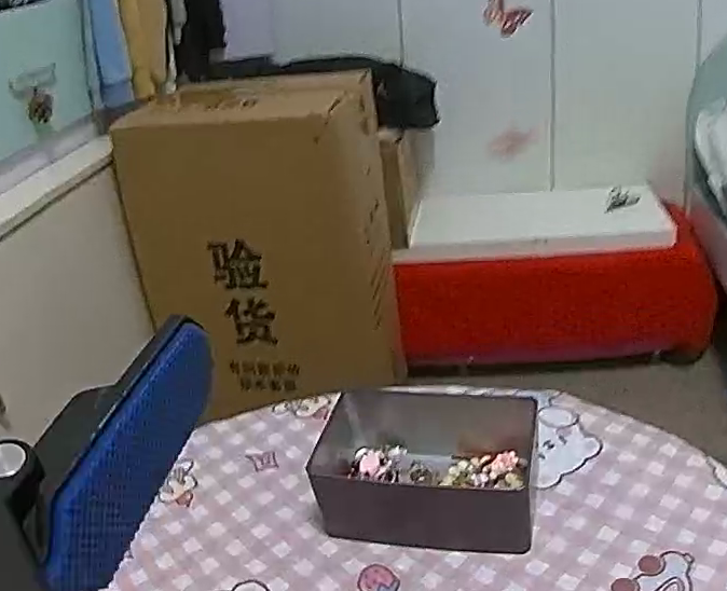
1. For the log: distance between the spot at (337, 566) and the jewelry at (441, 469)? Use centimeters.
11.4cm.
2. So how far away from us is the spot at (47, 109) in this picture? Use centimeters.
108.5cm.
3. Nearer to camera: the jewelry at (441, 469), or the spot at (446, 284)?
The jewelry at (441, 469).
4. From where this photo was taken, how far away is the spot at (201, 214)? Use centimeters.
116.8cm.
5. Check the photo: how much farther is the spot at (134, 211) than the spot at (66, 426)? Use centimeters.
110.9cm.
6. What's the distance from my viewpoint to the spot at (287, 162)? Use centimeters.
108.6cm.
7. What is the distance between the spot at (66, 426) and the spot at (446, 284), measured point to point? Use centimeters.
147.9cm.
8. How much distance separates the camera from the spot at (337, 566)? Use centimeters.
44.1cm.
